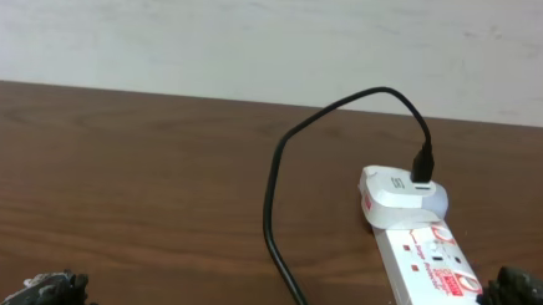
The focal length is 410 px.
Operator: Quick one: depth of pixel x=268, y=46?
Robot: I'd say 0.581 m.
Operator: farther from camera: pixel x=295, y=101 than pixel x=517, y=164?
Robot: yes
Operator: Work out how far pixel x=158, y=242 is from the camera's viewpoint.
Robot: 0.341 m, roughly.
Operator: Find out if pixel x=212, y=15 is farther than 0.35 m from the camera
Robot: yes
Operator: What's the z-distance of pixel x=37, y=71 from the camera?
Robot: It's 0.601 m away.
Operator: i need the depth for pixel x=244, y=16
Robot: I'd estimate 0.562 m.
